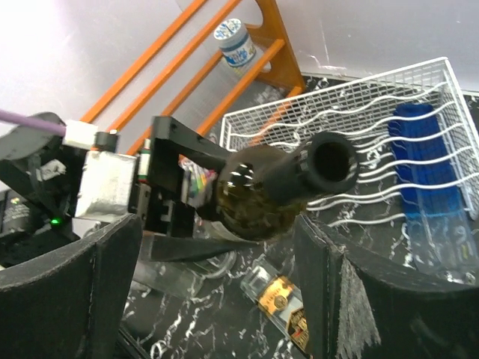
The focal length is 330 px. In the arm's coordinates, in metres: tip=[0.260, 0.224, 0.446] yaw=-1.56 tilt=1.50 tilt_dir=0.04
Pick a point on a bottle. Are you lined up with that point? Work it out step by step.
Bottle: pixel (251, 202)
Where the gripper would land if lowered straight down: (354, 349)
Error right in the image ~ -0.009 m
Error up in the image ~ 0.050 m
Image right, in the arm's axes = (cos(yaw), sin(yaw)) = (cos(-1.56), sin(-1.56)) = (0.011, -1.000)
Image up, in the arm's axes = (-sin(yaw), cos(yaw)) = (1.000, 0.011)
Move = error right * image right + error up * image up = -0.009 * (0.011, -1.000) + 0.050 * (1.000, 0.011) = (0.050, 0.010) m
New position = tip + move = (0.260, 0.224) + (0.050, 0.010) = (0.310, 0.234) m
Distance to move = sqrt(0.050**2 + 0.010**2) = 0.051 m
Lined up (within 0.02 m)? 0.051 >= 0.02, so no
